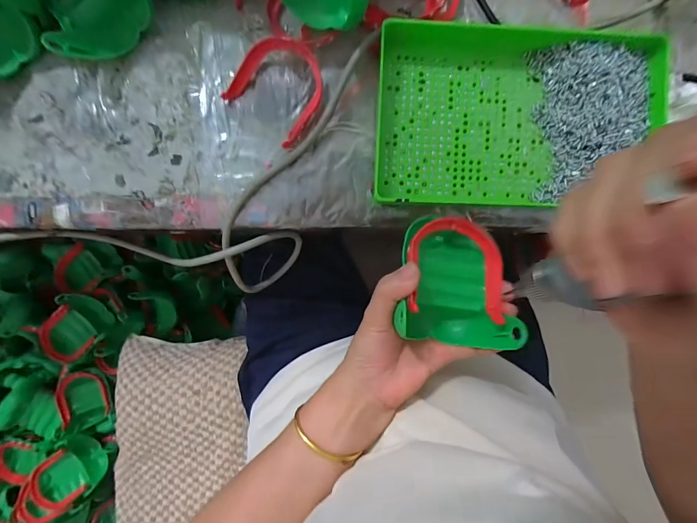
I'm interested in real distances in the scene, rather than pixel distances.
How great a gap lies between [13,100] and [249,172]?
0.207m

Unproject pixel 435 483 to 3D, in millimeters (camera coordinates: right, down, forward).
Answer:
(53, 134, 200)

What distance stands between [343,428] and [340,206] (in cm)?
18.9

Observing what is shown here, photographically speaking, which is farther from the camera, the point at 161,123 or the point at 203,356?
the point at 203,356

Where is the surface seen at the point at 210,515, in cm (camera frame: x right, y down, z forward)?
(-10.8, 19.8, 25.8)

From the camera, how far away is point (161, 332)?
53.7 centimetres

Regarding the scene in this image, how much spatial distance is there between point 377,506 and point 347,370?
0.332ft

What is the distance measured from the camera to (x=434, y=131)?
29.8cm

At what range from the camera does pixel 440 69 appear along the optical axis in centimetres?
29.8

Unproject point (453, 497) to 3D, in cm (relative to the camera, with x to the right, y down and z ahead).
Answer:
(5.9, 13.3, 18.7)

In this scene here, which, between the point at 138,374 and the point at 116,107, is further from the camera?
the point at 138,374

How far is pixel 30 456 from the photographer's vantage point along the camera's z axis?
22.17 inches

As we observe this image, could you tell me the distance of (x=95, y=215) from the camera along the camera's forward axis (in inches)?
11.66

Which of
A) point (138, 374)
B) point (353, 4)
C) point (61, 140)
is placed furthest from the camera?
point (138, 374)

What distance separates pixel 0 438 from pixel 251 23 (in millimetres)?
734

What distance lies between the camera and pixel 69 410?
0.529m

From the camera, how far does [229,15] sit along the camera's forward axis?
301mm

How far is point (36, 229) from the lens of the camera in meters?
0.296

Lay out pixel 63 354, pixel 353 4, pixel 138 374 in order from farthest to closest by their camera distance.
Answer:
pixel 63 354
pixel 138 374
pixel 353 4

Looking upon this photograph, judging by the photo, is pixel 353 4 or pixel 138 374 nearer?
pixel 353 4

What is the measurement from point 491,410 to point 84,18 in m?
0.466

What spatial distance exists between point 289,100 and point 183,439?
1.487ft

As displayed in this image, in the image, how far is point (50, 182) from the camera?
290 mm
